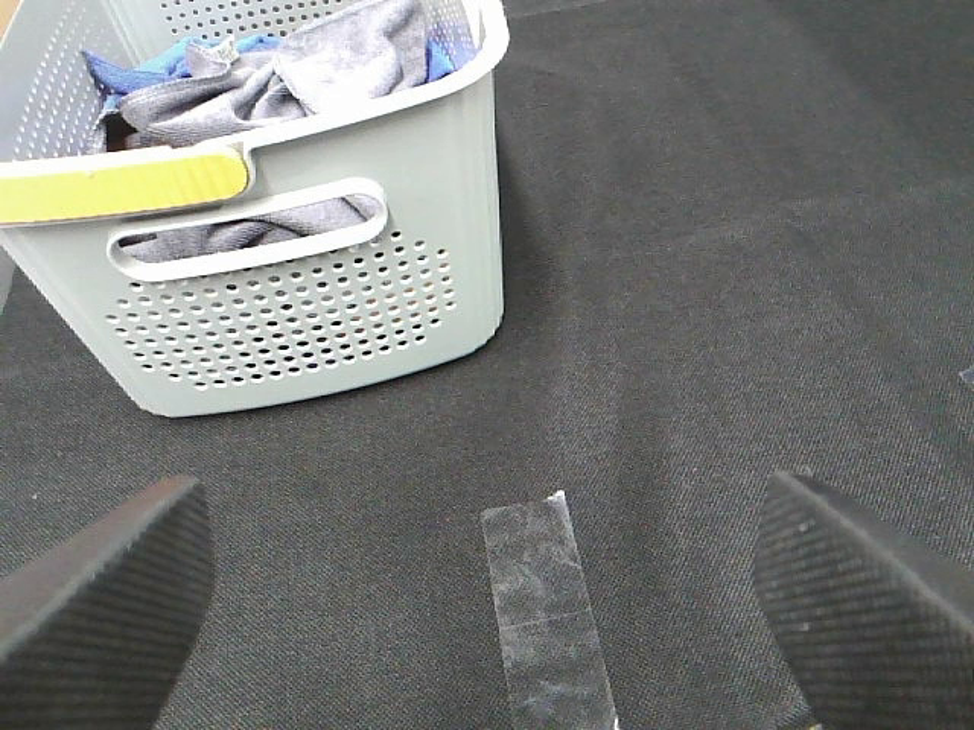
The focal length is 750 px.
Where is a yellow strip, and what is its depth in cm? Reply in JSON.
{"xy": [157, 178], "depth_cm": 29.6}
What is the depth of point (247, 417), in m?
0.446
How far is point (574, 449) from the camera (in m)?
0.412
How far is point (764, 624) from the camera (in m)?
0.345
